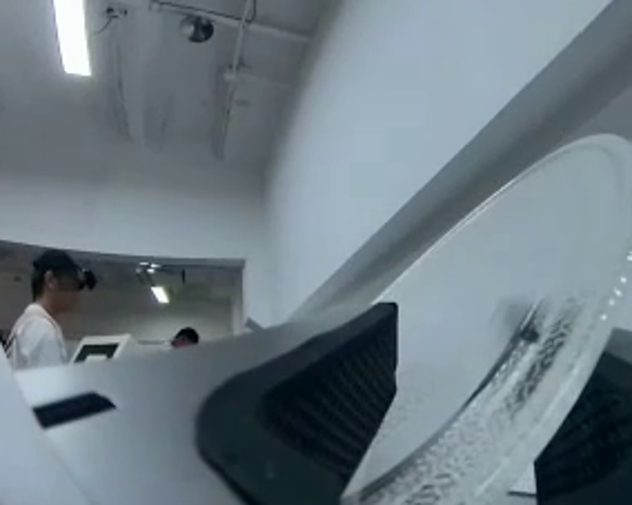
* **camera range to the spot at (x=285, y=285) (meters):** 2.43
* **closest to lens, the spot at (x=410, y=216) or the spot at (x=499, y=47):** spot at (x=499, y=47)
* **distance from camera to the spot at (x=359, y=152) (meters):** 1.22
* **larger camera distance the spot at (x=232, y=23) or the spot at (x=423, y=159):** spot at (x=232, y=23)
* **camera range to the spot at (x=381, y=250) (meters):** 1.26
